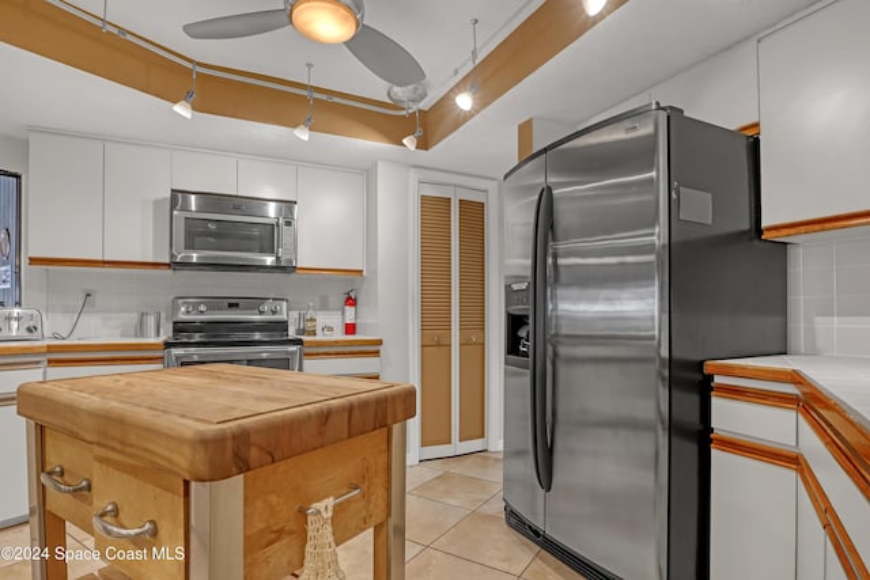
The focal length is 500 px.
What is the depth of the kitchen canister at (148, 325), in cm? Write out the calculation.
Edges: (148, 311), (148, 338)
Physical size: about 18.2 cm
Size in the image = 338 - 311 = 27 px
Distance = focal length * physical size / size in the image = 500 * 18.2 / 27 = 337.0 cm
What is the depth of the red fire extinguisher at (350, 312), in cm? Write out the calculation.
Edges: (350, 290), (349, 336)
Physical size: about 36.2 cm
Size in the image = sqrt((350 - 349)^2 + (336 - 290)^2) = 46 px
Distance = focal length * physical size / size in the image = 500 * 36.2 / 46 = 393.5 cm
